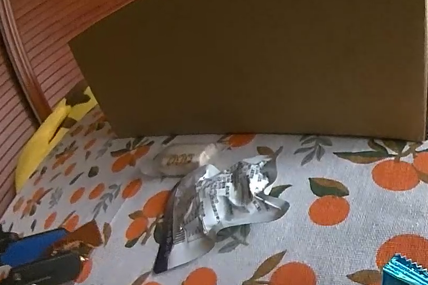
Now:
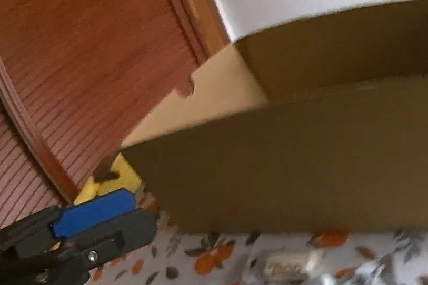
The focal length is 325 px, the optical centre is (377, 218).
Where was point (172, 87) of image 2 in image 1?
hidden
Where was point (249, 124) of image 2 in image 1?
[168, 0]
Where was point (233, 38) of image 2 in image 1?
out of view
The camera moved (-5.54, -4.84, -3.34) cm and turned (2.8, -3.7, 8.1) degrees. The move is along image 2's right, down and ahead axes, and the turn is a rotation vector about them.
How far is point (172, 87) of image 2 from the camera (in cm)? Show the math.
In image 1: hidden, so can't triangulate
Depth ~ 84.7 cm
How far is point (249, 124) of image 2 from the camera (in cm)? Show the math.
In image 1: (168, 0)
Lens distortion: too large to triangulate
Depth ~ 17.6 cm
